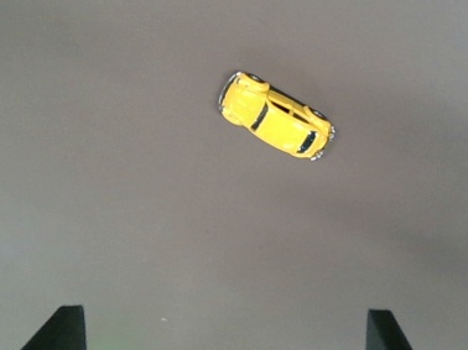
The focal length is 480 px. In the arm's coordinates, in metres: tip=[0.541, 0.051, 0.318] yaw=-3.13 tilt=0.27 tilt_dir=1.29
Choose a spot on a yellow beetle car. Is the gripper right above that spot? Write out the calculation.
Yellow beetle car: at (281, 121)
Spot straight below the gripper: (272, 91)
Offset right in the image ≈ 0.009 m
Offset up in the image ≈ -0.023 m
Image right, in the arm's axes = (cos(yaw), sin(yaw)) = (cos(-3.13), sin(-3.13)) = (-1.000, -0.012)
Image up, in the arm's axes = (-sin(yaw), cos(yaw)) = (0.012, -1.000)
Move = offset right × image right + offset up × image up = 0.009 × (-1.000, -0.012) + (-0.023) × (0.012, -1.000) = (-0.009, 0.023) m
Goal = tip + move = (0.541, 0.051) + (-0.009, 0.023) = (0.532, 0.074) m
Length of the move = √((-0.009)² + 0.023²) = 0.025 m
Lined up (within 0.02 m)? 0.025 ≥ 0.02, so no
